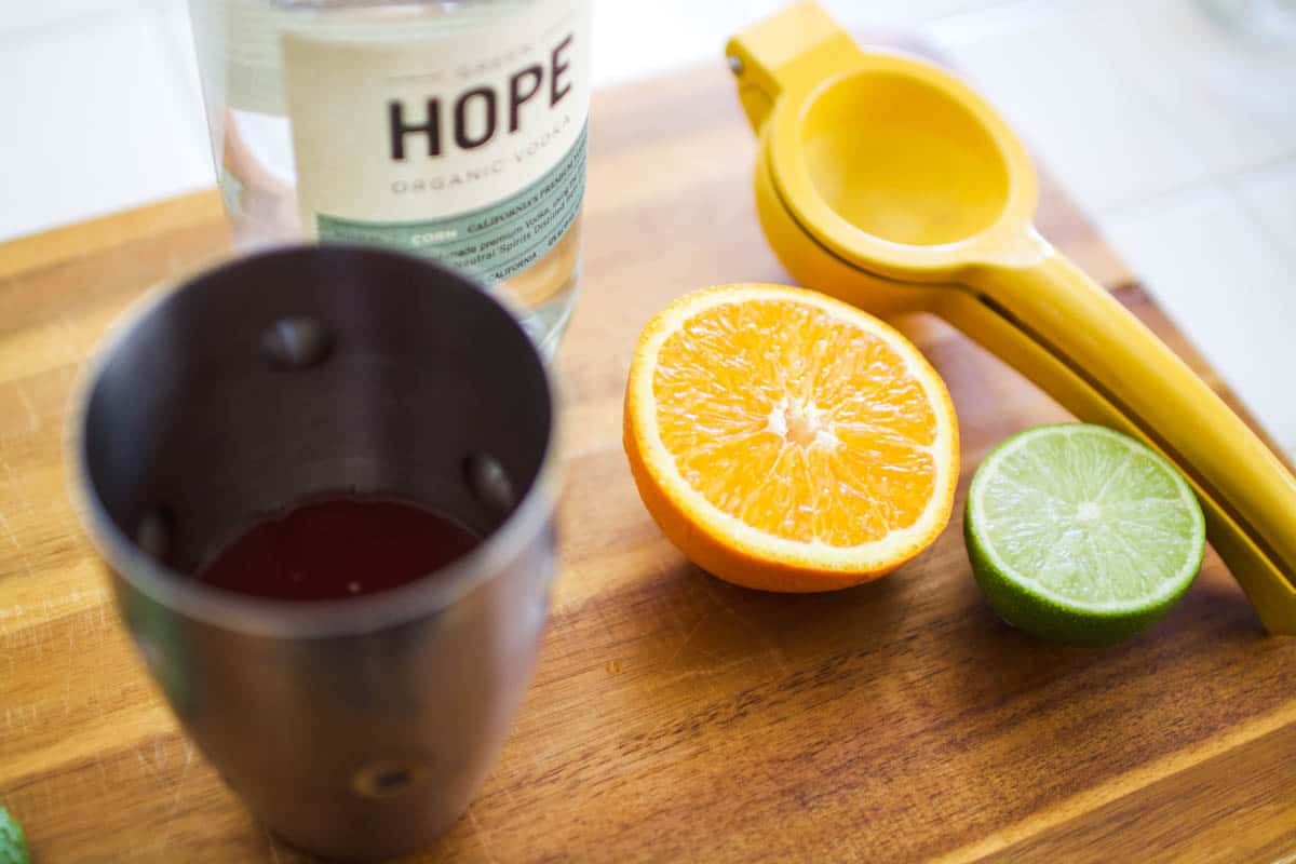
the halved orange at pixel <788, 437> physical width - 75 millimetres.
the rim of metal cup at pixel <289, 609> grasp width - 74 millimetres.
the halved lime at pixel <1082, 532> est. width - 51 millimetres.
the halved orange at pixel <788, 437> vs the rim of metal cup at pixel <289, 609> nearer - The rim of metal cup.
